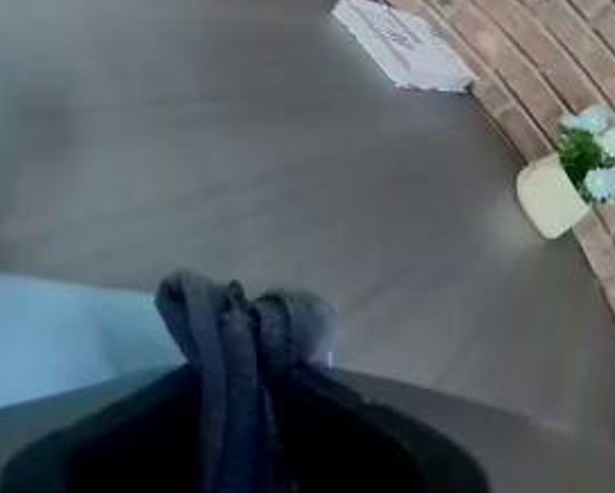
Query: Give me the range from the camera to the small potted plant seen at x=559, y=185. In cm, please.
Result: Approx. 43.1 centimeters.
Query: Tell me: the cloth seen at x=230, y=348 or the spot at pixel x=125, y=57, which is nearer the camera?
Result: The cloth seen at x=230, y=348.
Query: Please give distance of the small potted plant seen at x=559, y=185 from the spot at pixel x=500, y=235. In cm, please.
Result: Approx. 14.2 centimeters.
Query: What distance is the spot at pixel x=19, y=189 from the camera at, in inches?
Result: Approx. 5.7 inches.
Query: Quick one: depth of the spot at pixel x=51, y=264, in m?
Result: Approx. 0.142 meters.
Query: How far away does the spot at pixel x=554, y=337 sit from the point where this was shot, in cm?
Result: Approx. 37.3 centimeters.
